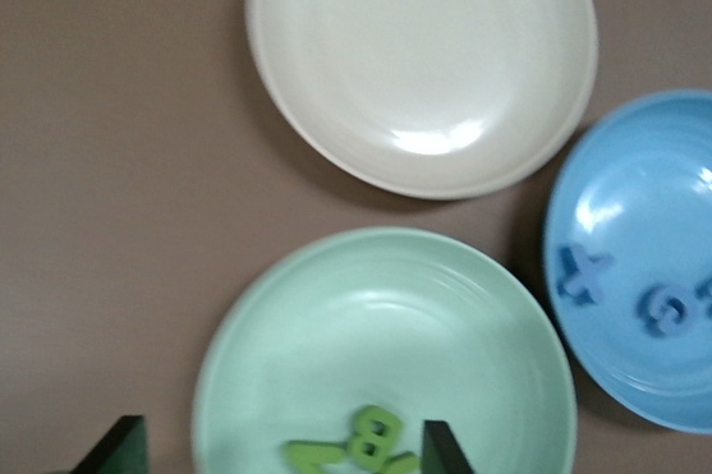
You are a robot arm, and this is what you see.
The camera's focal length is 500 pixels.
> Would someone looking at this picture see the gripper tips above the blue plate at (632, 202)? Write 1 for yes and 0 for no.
0.
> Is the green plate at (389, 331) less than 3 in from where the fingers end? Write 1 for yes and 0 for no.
0
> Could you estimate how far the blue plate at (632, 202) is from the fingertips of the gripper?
Roughly 10.6 in.
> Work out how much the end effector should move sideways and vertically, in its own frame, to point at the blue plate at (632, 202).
8.1 in right and 3.3 in up.
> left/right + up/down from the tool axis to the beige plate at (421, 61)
2.8 in right and 6.6 in up.
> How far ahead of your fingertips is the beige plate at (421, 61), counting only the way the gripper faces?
5.6 in.
